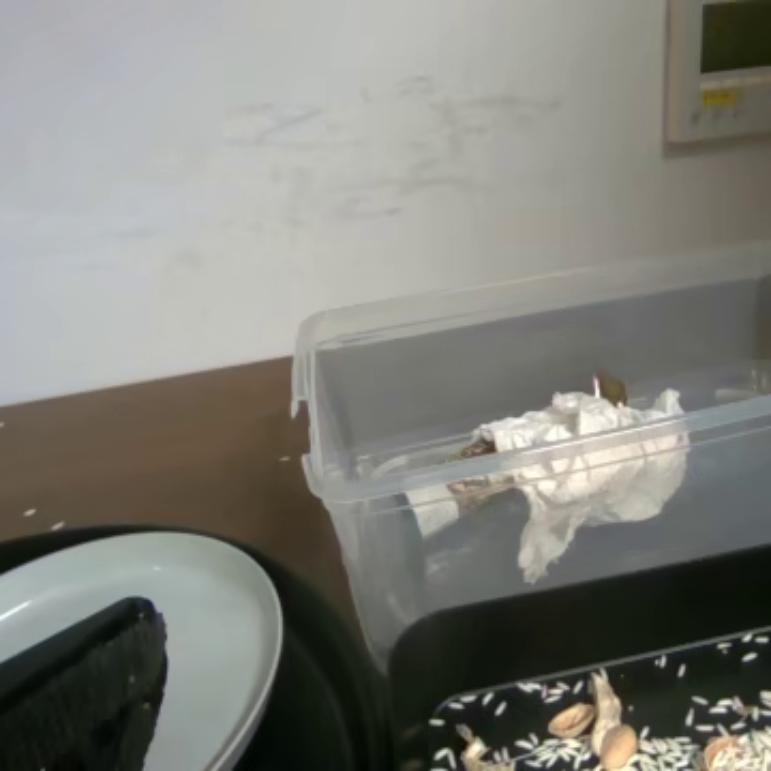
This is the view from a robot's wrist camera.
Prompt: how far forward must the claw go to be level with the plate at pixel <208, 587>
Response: Still 0.203 meters.

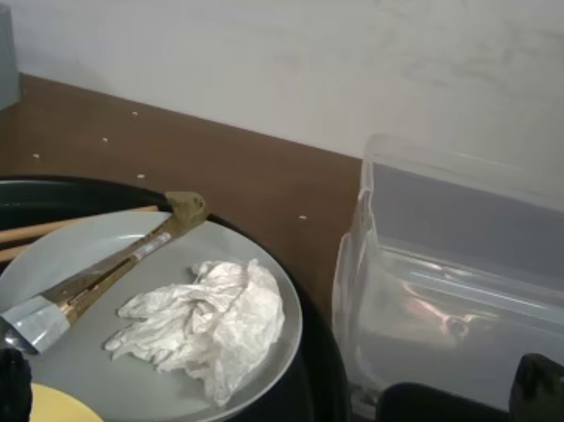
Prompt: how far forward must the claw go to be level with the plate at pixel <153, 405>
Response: Still 0.127 meters.

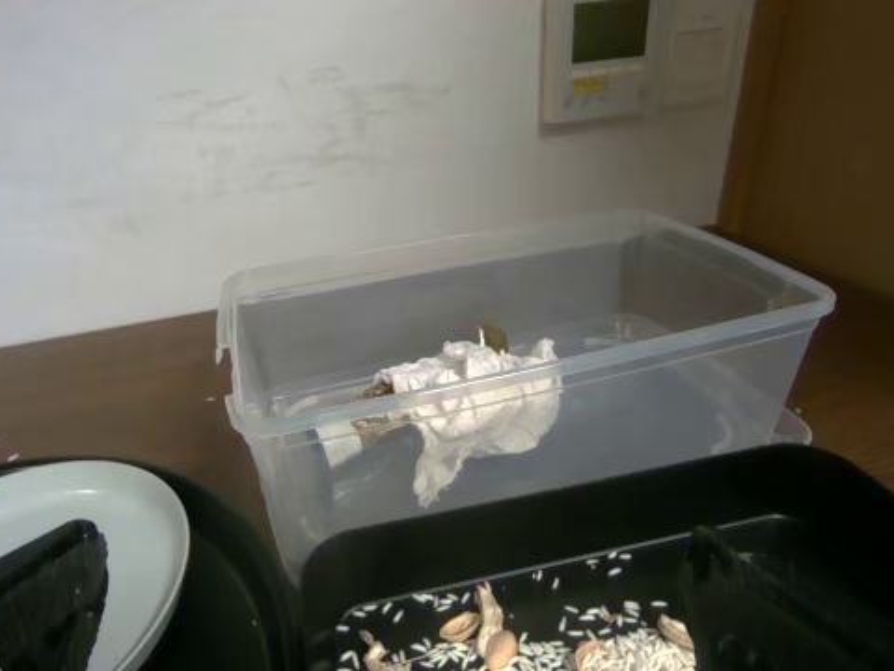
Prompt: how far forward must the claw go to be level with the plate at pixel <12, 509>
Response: Still 0.205 meters.

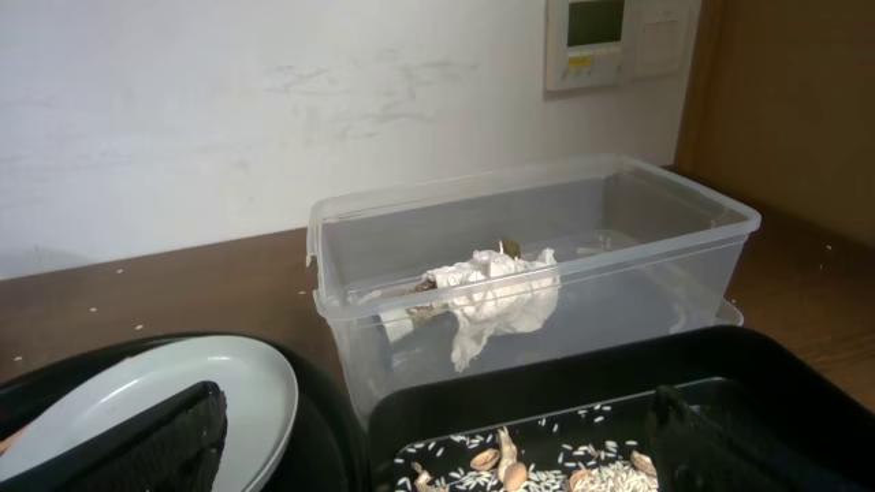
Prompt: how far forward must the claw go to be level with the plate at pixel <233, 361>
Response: Still 0.215 meters.

